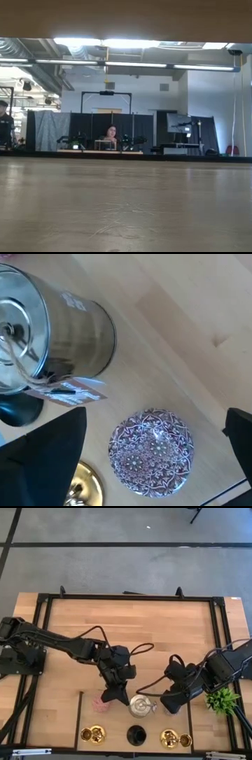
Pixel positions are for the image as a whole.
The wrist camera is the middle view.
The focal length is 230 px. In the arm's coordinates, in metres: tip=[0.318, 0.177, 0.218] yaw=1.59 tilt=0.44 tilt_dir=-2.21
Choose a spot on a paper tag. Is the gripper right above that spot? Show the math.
Paper tag: pixel (66, 390)
Going straight down, the gripper lands at: (186, 392)
Offset right in the image: about -0.066 m
Offset up in the image: about 0.007 m
Image right, in the arm's axes = (cos(yaw), sin(yaw)) = (cos(1.59), sin(1.59)) = (-0.019, 1.000)
Image up, in the arm's axes = (-sin(yaw), cos(yaw)) = (-1.000, -0.019)
Move = offset right * image right + offset up * image up = -0.066 * (-0.019, 1.000) + 0.007 * (-1.000, -0.019) = (-0.006, -0.066) m
Target = tip + move = (0.318, 0.177) + (-0.006, -0.066) = (0.312, 0.111) m
Distance to move = sqrt((-0.006)^2 + (-0.066)^2) = 0.066 m
Lined up (within 0.02 m)? 0.066 >= 0.02, so no
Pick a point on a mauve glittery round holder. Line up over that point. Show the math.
Mauve glittery round holder: pixel (151, 444)
Going straight down, the gripper lands at: (186, 392)
Offset right in the image: about -0.018 m
Offset up in the image: about -0.033 m
Image right, in the arm's axes = (cos(yaw), sin(yaw)) = (cos(1.59), sin(1.59)) = (-0.019, 1.000)
Image up, in the arm's axes = (-sin(yaw), cos(yaw)) = (-1.000, -0.019)
Move = offset right * image right + offset up * image up = -0.018 * (-0.019, 1.000) + (-0.033) * (-1.000, -0.019) = (0.033, -0.017) m
Target = tip + move = (0.318, 0.177) + (0.033, -0.017) = (0.351, 0.160) m
Distance to move = sqrt(0.033^2 + (-0.017)^2) = 0.037 m
Lined up before moving (within 0.02 m)? 0.037 >= 0.02, so no
